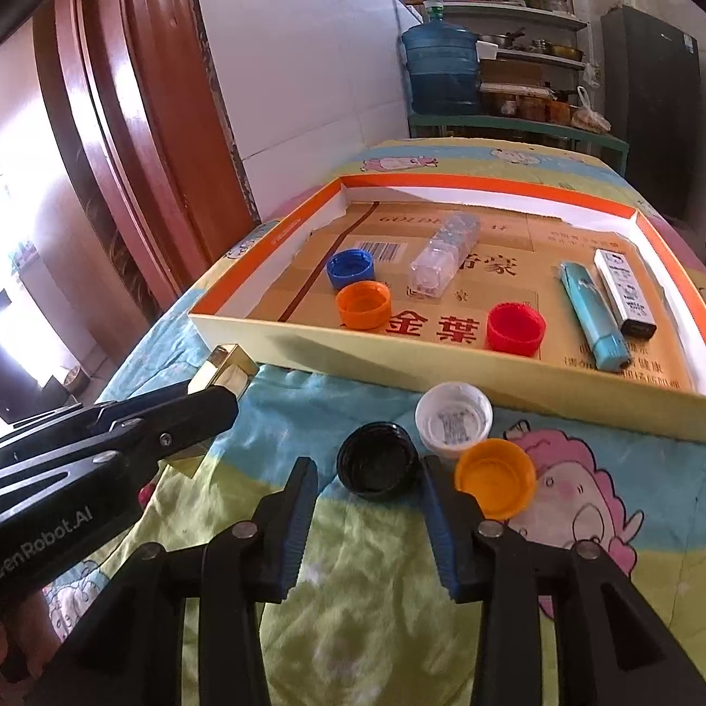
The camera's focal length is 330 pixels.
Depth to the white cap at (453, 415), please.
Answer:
Depth: 13.5 centimetres.
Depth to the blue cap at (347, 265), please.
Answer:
Depth: 21.3 centimetres.
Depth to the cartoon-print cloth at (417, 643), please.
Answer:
Depth: 8.5 centimetres.
